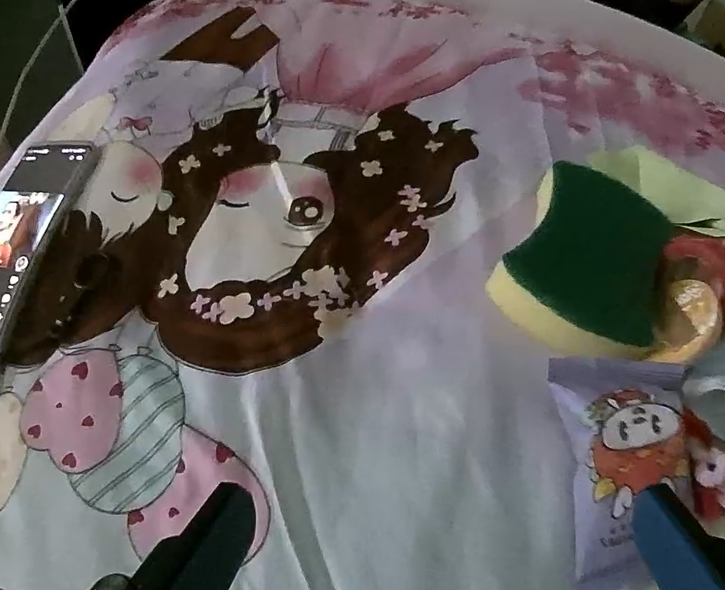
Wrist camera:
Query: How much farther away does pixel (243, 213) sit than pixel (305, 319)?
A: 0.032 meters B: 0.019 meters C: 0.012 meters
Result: A
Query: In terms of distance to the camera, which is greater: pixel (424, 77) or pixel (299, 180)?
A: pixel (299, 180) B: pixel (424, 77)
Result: B
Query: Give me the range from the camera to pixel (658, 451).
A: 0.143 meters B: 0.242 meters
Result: A
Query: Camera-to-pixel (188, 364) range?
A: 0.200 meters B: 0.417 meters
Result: A
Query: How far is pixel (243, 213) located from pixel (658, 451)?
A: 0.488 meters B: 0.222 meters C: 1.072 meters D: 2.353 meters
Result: B
